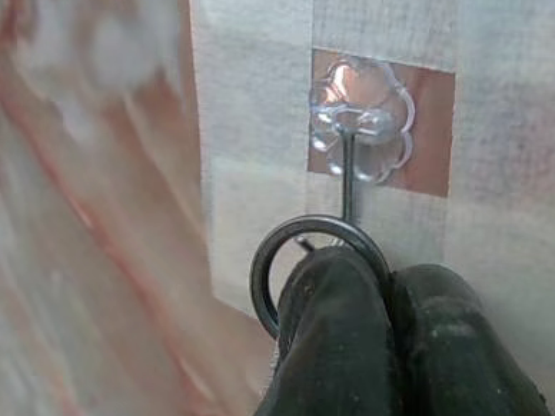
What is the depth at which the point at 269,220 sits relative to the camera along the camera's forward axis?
0.135 metres

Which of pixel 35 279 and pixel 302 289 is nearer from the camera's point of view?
pixel 302 289

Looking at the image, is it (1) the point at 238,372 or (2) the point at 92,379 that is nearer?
(1) the point at 238,372

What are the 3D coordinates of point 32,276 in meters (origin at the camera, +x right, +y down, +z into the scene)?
(-0.100, 0.029, 0.244)

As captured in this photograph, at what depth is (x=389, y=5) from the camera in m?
0.101

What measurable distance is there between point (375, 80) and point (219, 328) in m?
0.089

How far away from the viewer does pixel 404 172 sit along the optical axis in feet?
0.354

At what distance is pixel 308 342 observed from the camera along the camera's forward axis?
0.233ft

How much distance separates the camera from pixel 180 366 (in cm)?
18.7

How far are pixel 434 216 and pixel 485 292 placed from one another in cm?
1.7

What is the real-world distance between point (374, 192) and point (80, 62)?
9.9cm

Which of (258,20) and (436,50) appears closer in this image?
(436,50)

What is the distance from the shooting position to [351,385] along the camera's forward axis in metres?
0.061

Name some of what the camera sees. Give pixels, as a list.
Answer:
- clear stick-on hook (358, 135)
- dark key ring (266, 266)

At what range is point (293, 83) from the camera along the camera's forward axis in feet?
0.390

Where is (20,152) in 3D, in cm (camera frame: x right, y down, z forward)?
(-9.0, -1.9, 21.3)

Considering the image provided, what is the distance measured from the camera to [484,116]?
95mm

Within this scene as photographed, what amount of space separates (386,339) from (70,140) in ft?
0.456
